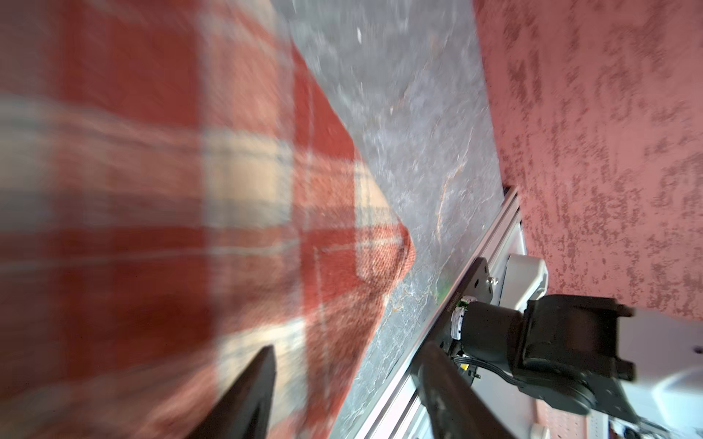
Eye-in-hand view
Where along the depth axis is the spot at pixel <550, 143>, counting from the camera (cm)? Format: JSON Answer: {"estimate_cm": 42.6}
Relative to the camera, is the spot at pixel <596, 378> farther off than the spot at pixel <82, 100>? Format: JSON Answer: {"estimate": true}
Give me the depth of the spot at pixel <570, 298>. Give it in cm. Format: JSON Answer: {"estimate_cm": 22.4}
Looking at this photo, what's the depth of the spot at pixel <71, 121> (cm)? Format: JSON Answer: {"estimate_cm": 9.3}
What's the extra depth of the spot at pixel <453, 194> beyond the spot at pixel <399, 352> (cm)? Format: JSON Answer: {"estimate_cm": 7.9}
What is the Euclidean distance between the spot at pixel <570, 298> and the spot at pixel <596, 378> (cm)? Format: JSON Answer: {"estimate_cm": 6.3}
